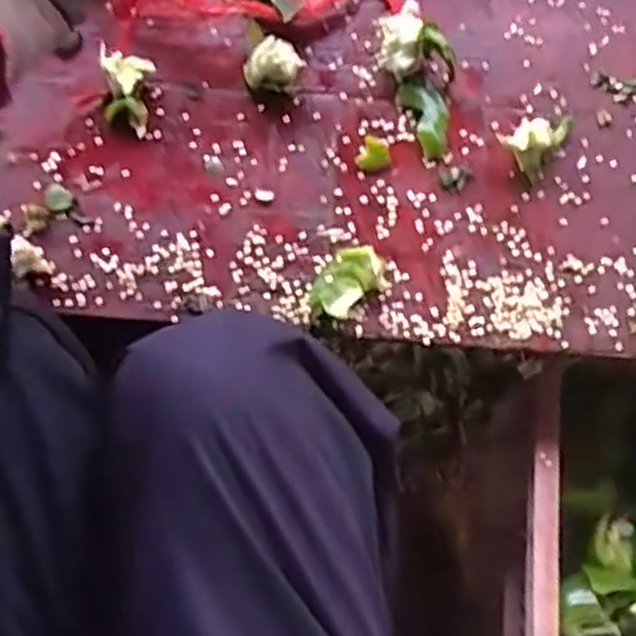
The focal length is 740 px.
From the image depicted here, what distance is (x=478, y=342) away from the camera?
45.2 centimetres

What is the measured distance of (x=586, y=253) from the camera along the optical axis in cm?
45.7

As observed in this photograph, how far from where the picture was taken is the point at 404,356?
0.789 m

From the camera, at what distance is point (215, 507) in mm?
374

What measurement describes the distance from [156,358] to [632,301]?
0.937 feet

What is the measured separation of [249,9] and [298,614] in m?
0.369

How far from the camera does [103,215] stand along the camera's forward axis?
0.480 metres

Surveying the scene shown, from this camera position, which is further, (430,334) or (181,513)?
(430,334)

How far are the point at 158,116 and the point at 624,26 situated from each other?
32.2 cm

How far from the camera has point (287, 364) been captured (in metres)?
0.388

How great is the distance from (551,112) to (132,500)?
35.1 cm

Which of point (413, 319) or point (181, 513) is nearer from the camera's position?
point (181, 513)

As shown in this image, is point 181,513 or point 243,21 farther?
point 243,21

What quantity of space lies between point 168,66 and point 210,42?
0.109 feet

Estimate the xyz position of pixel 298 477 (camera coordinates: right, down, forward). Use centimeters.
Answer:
(-1.0, 8.1, 38.2)

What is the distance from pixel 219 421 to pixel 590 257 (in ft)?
0.826

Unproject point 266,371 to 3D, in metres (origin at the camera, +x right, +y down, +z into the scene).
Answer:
(-0.025, 0.026, 0.373)

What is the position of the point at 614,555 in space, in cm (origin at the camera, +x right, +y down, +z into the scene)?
(20.7, 16.6, 51.8)

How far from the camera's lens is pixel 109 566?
399mm

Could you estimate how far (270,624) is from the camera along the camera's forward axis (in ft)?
1.201

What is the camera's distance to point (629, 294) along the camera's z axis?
0.450m
